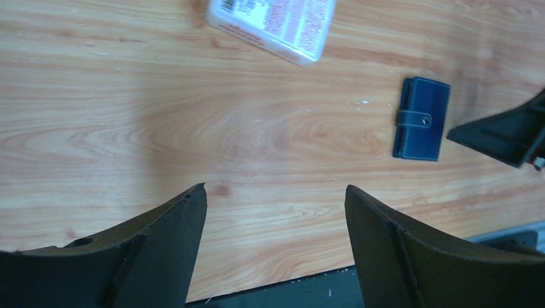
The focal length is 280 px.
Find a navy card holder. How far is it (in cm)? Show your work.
Position in the image: (425, 92)
Edge pixels: (414, 159), (428, 78)
Apparent size = sqrt((428 - 414)^2 + (159 - 78)^2) = 82 px
True size: about 10.3 cm
Depth = focal length * true size / apparent size = 280 * 10.3 / 82 = 35.2 cm
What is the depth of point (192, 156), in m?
0.262
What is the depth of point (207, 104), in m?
0.260
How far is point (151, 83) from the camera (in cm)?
23.9
